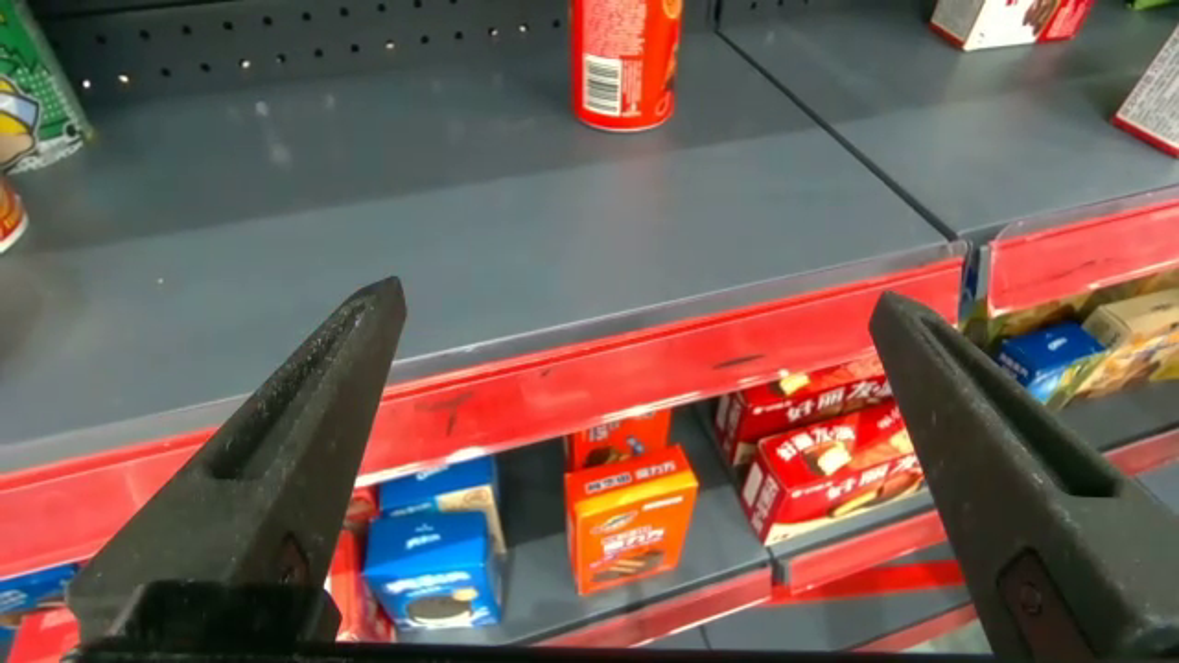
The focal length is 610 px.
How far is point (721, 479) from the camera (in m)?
0.68
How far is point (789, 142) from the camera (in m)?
0.37
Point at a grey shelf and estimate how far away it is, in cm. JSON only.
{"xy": [461, 220], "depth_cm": 32.1}
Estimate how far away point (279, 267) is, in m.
0.30
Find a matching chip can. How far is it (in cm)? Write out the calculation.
Pixel: (623, 59)
Edges: (573, 66), (675, 66)
Size in pixels = 675 - 573 = 102 px
Actual size: about 5.9 cm
Distance from the camera = focal length * actual size / size in pixels = 610 * 5.9 / 102 = 35.3 cm
